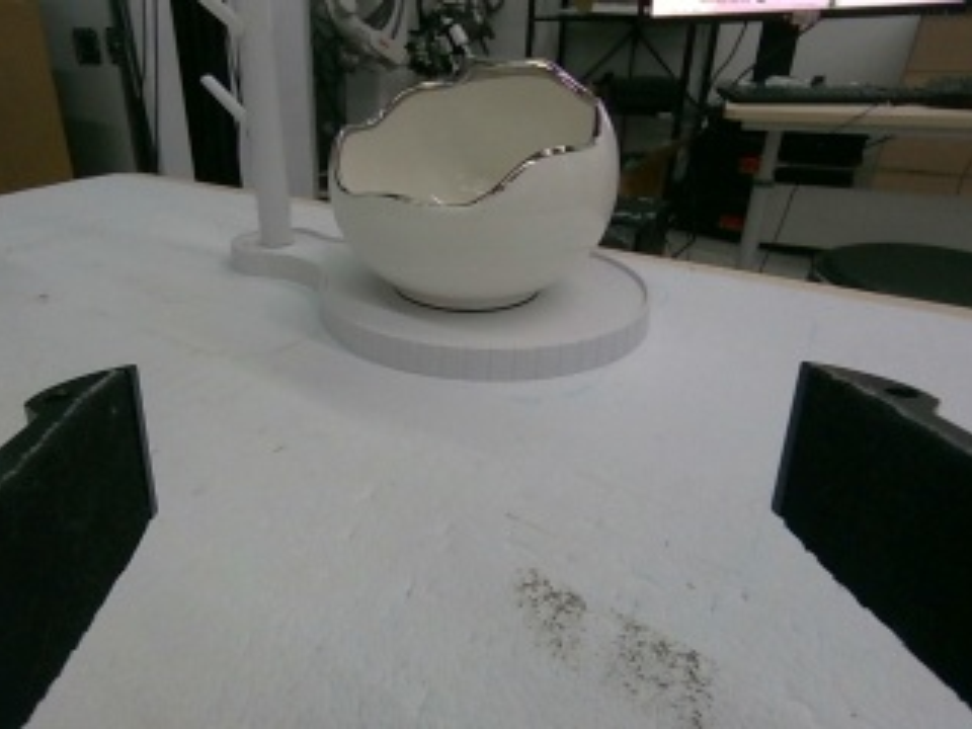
width of the white egg-shaped bowl located at (x=460, y=241) (cm)? Roughly is fine. Leave out the unit.
Answer:
12
